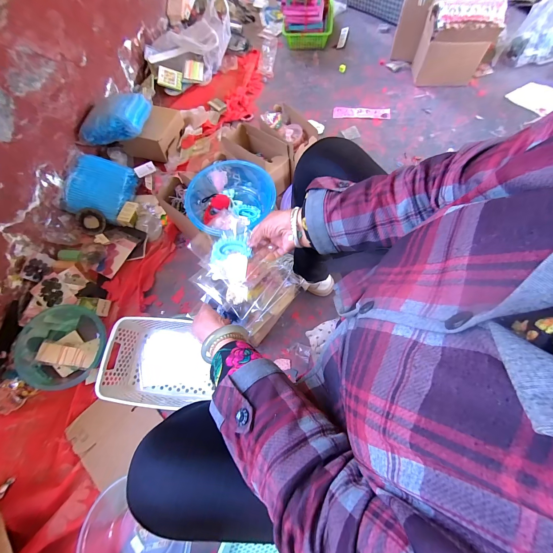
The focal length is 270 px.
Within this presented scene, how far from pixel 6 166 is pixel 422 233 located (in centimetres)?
107.0

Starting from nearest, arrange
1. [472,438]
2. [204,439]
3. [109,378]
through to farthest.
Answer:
[472,438] < [204,439] < [109,378]

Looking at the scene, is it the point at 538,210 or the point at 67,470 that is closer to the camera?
the point at 538,210

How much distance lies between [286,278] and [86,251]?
0.719 m

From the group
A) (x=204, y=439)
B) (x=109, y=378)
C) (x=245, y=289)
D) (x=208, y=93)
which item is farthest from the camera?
(x=208, y=93)

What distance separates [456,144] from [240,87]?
95.9 cm

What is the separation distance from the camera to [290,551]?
222 millimetres

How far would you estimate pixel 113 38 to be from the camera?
109.4 centimetres

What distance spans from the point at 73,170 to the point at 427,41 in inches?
56.64

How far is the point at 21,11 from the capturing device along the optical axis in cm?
75.3

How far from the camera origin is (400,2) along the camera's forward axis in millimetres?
1350

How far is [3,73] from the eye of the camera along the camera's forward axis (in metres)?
0.729

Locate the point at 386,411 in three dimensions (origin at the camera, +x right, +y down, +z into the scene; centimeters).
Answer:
(7.8, 9.6, 18.9)

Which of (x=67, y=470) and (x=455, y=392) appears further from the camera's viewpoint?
(x=67, y=470)

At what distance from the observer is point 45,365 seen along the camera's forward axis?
772 millimetres

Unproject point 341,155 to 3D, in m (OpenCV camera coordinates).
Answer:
(0.115, -0.212, 0.468)

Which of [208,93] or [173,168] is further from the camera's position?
[208,93]

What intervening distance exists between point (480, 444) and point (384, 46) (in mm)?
1795

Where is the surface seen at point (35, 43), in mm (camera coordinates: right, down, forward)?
(-723, -699, 799)

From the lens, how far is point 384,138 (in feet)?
3.521

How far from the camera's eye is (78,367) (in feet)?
2.512

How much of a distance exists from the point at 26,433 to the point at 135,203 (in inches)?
29.40

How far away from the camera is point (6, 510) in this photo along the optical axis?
64.3cm
